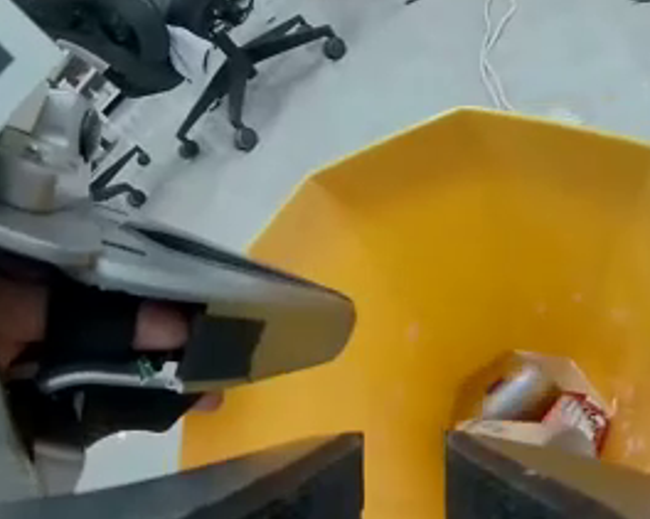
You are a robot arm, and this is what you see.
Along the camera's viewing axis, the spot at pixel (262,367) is 12.4 centimetres out.
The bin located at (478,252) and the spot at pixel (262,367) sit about 16.8 centimetres from each other.
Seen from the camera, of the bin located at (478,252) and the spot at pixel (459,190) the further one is the bin located at (478,252).
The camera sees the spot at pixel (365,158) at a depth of 18.9 centimetres.
